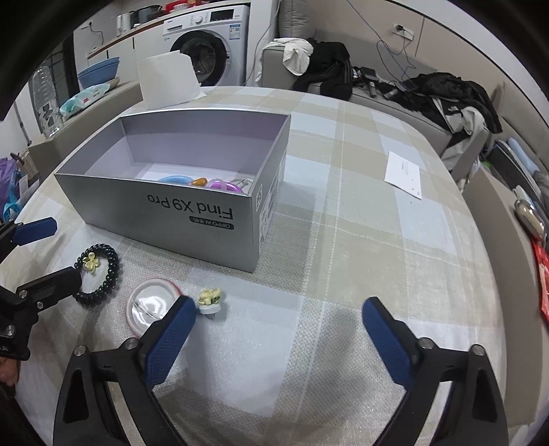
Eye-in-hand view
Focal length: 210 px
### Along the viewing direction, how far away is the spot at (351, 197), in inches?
7.3 in

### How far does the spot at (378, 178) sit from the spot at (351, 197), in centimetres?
5.7 cm

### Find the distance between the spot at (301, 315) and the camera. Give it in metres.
0.118 m

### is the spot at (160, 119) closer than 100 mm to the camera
No

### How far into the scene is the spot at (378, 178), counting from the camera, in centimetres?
20.9 cm

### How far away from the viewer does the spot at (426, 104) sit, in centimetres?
81.7 cm

